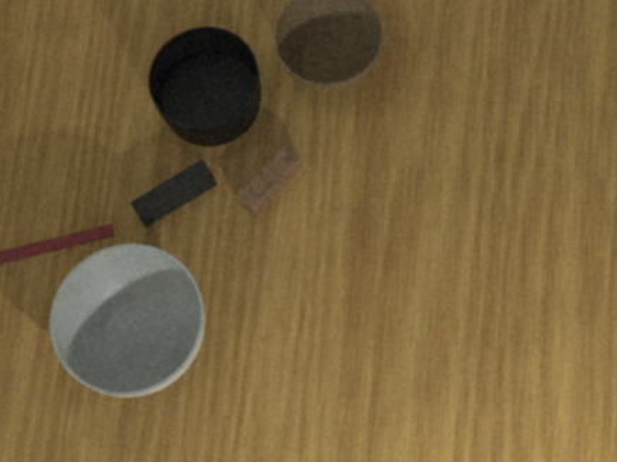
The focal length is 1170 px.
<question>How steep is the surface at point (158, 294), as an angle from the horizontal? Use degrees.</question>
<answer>42</answer>
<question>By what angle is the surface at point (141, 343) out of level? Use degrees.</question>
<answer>0</answer>
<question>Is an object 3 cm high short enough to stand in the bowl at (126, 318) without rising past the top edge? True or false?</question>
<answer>true</answer>
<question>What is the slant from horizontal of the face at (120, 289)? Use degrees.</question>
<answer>46</answer>
